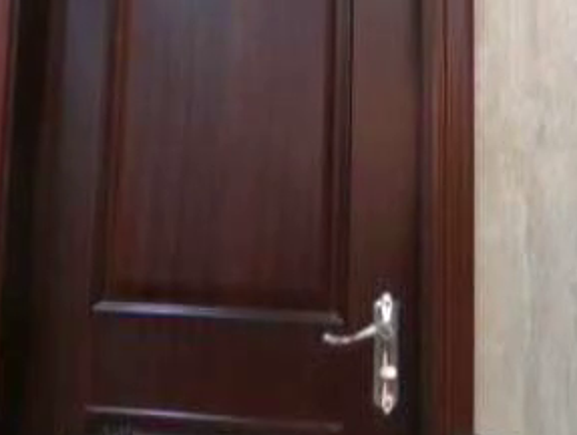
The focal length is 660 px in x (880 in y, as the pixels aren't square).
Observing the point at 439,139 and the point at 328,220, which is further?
the point at 328,220

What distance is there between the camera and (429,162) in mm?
1048

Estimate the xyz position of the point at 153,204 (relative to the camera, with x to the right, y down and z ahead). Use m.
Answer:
(-0.246, -0.018, 1.177)

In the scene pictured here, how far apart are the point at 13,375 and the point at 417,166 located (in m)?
0.747

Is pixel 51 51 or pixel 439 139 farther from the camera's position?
pixel 51 51

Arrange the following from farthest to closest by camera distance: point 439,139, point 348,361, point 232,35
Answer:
point 232,35 → point 348,361 → point 439,139

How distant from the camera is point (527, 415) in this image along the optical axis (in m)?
0.987

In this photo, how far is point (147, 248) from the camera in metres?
1.168

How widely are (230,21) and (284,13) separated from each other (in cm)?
10.1

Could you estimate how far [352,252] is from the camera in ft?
3.738

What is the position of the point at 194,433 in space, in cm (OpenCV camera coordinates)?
(-16.5, 28.1, 112.6)

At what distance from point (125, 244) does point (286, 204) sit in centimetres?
29.6

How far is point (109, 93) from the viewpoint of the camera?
1205mm

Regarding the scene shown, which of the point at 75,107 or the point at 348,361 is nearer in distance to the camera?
the point at 348,361

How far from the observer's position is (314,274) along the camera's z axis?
114.1 cm

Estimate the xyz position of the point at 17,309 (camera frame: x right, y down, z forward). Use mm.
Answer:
(-478, 120, 1124)

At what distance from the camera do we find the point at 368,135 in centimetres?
115.9

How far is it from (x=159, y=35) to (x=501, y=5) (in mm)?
599

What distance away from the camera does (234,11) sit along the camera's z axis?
3.967ft

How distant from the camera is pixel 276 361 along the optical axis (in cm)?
112.9

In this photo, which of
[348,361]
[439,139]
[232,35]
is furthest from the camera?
[232,35]

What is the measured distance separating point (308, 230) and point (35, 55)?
55.2 centimetres

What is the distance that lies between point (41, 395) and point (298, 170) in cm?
55.2
